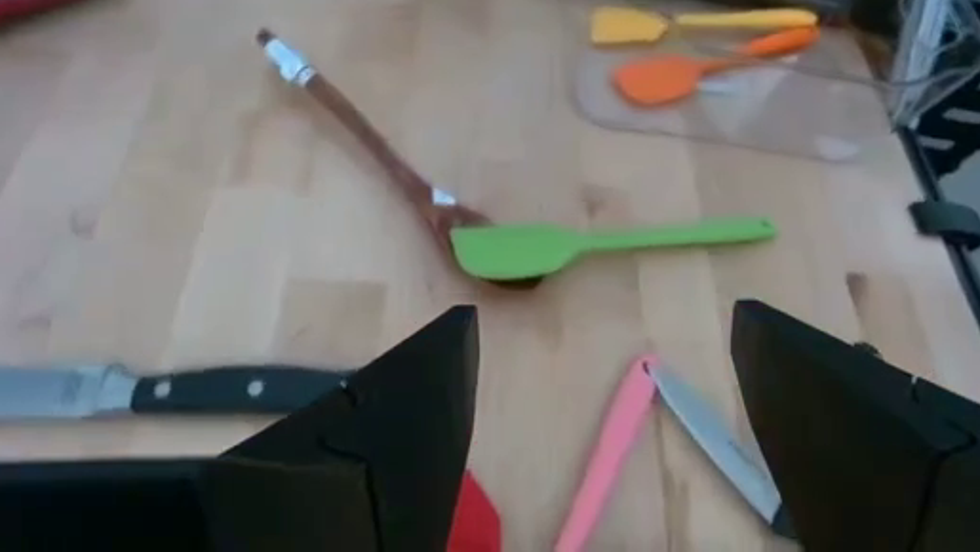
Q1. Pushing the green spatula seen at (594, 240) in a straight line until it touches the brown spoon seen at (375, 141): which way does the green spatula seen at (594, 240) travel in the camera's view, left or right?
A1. left

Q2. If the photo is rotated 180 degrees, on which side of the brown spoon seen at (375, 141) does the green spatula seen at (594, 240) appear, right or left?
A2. left

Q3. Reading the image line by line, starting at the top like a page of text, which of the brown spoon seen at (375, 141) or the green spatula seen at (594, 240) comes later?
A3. the green spatula

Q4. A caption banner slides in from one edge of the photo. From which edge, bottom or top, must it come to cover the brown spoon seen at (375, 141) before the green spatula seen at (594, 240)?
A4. top

